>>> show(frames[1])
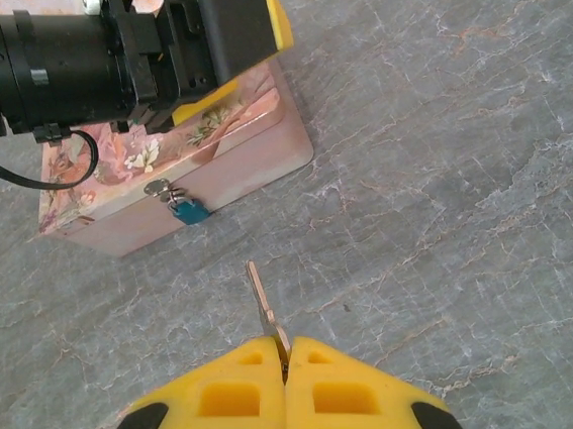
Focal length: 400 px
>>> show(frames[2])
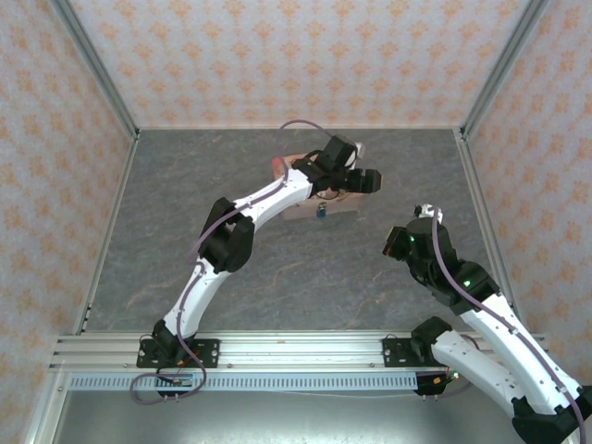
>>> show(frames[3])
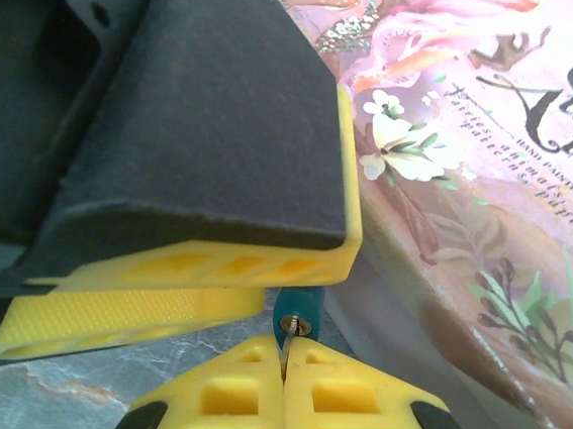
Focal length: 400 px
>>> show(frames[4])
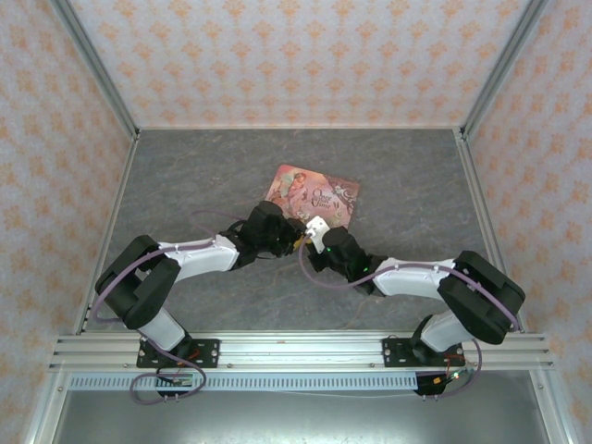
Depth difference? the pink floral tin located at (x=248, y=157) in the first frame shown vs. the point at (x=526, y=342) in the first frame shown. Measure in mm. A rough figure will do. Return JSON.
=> {"result_mm": 77}
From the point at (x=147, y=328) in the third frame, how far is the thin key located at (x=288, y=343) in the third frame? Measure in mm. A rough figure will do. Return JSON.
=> {"result_mm": 31}
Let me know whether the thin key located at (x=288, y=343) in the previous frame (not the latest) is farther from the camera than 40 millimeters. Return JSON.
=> {"result": true}
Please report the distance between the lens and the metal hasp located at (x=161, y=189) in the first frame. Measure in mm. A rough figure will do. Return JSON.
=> {"result_mm": 323}
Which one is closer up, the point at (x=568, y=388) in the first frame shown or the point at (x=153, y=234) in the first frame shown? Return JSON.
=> {"result": "point at (x=568, y=388) in the first frame shown"}
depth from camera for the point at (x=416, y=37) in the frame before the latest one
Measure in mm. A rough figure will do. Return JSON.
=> {"result_mm": 149}
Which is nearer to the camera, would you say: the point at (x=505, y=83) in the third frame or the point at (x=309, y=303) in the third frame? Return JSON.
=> {"result": "point at (x=309, y=303) in the third frame"}
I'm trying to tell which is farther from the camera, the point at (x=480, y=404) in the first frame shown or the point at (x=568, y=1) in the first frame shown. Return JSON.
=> {"result": "point at (x=568, y=1) in the first frame shown"}
